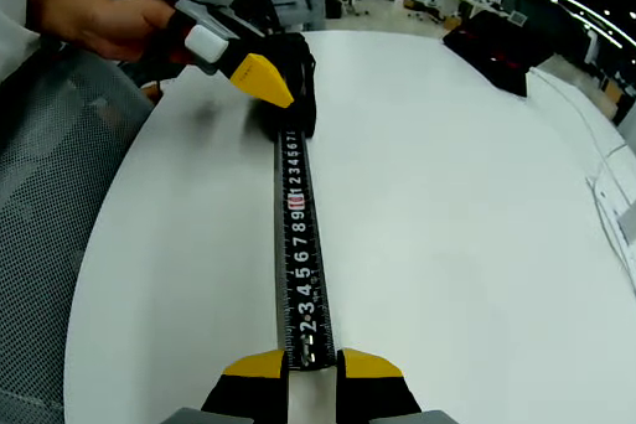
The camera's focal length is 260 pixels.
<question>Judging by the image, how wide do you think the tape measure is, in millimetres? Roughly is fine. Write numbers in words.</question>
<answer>Twenty-four millimetres.</answer>
